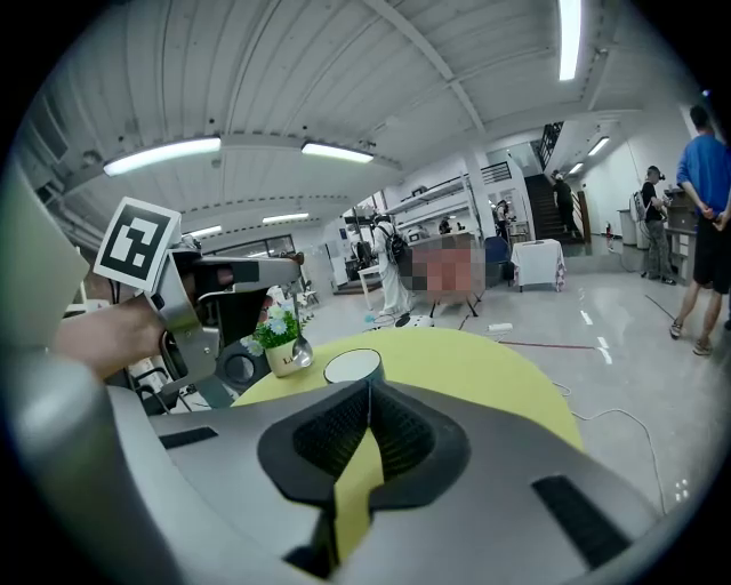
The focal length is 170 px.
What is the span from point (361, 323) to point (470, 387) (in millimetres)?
2635

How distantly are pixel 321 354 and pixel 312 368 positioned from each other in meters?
0.07

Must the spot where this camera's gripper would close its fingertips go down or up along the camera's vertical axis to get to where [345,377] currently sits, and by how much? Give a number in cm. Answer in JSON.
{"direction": "down", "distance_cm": 4.4}

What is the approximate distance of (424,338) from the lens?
0.42 m

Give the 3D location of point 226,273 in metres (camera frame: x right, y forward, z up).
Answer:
(-0.133, 0.134, 0.021)

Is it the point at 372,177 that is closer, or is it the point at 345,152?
the point at 345,152

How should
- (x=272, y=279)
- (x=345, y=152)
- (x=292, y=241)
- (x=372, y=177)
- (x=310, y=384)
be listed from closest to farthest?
(x=272, y=279)
(x=310, y=384)
(x=345, y=152)
(x=372, y=177)
(x=292, y=241)

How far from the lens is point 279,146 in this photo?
67.73 inches

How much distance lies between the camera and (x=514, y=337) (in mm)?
1275

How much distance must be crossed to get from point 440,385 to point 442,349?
11.4 cm

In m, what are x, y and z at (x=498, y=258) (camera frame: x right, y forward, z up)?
(2.304, 2.645, 0.677)

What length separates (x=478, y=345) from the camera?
327mm

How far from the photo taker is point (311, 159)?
2.48 meters

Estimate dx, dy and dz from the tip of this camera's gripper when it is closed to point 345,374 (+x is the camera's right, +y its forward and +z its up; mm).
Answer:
(-22, 96, -43)

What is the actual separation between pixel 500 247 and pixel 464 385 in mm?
3367

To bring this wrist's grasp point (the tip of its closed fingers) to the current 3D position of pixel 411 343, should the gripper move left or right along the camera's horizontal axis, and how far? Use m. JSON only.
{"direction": "right", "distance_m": 0.113}

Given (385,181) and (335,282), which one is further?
(335,282)

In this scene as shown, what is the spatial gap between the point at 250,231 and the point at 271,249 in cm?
80.8

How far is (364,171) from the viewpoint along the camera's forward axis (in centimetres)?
344.4

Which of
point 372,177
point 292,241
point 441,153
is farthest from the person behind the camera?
point 292,241

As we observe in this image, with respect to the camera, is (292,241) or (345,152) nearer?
(345,152)

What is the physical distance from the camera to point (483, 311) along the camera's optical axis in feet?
6.34

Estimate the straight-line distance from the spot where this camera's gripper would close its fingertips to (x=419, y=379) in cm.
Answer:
22.6

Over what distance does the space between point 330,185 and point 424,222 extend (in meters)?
2.37

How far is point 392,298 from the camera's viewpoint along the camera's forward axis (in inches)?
108.52

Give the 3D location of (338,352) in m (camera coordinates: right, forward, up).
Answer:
(-0.086, 0.466, -0.156)

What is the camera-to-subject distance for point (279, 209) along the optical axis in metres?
3.69
